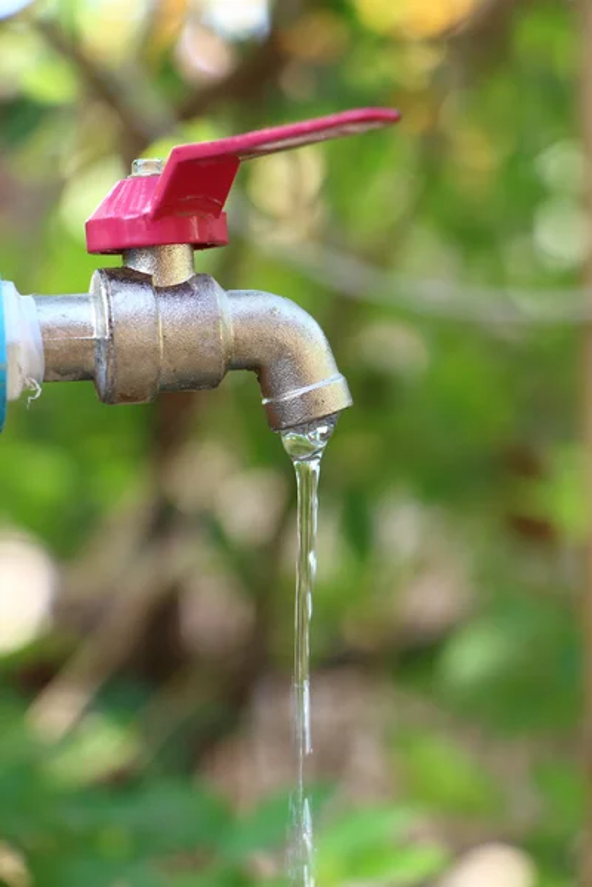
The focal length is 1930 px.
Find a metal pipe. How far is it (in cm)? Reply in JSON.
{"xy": [190, 345], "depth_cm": 53.3}
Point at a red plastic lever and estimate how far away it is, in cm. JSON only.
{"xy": [204, 185], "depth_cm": 52.1}
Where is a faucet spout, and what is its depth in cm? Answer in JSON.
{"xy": [286, 358], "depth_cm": 55.4}
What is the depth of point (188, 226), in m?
0.534
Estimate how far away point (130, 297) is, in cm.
53.3
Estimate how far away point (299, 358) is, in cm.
55.4
